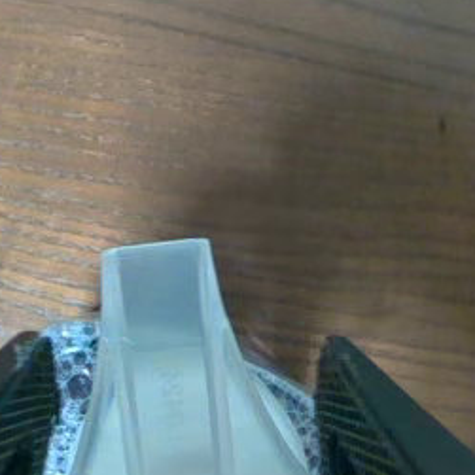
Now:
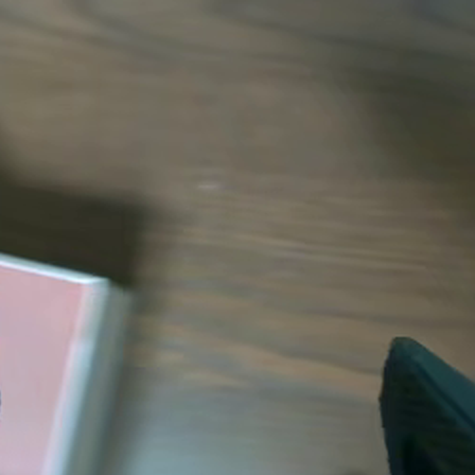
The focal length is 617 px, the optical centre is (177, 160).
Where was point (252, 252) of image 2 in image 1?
[43, 310]
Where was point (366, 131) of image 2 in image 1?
[248, 121]
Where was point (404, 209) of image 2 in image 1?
[295, 252]
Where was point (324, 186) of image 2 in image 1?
[172, 207]
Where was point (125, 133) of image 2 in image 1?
out of view
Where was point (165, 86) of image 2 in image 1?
out of view
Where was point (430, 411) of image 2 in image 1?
on the gripper
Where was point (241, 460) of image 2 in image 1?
out of view
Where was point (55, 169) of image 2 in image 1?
out of view
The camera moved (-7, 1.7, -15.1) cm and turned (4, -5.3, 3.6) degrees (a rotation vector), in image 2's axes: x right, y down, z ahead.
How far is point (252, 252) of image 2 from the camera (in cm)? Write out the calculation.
In image 1: (43, 310)
Lens distortion: small
With the camera's turn undone = (43, 310) rotated by (-4, 5.3, -3.6) degrees = (111, 360)
Parallax in x = 111 - 252 = -141 px
Pixels from centre = 111 - 177 = -66 px
Depth = (focal length · move right - pixels from centre · move ahead) / parallax = (617 · (-7) - (-66) · (-15.1)) / (-141) = (-4319 - 996.6) / (-141) = -5315.6 / (-141) = 37.7 cm
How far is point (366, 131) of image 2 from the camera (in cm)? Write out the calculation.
In image 1: (248, 121)
Lens distortion: small
With the camera's turn undone = (248, 121) rotated by (-4, 5.3, -3.6) degrees = (305, 158)
Parallax in x = 305 - 366 = -61 px
Pixels from centre = 305 - 177 = 128 px
Depth = (focal length · move right - pixels from centre · move ahead) / parallax = (617 · (-7) - 128 · (-15.1)) / (-61) = (-4319 - (-1932.8)) / (-61) = -2386.2 / (-61) = 39.1 cm
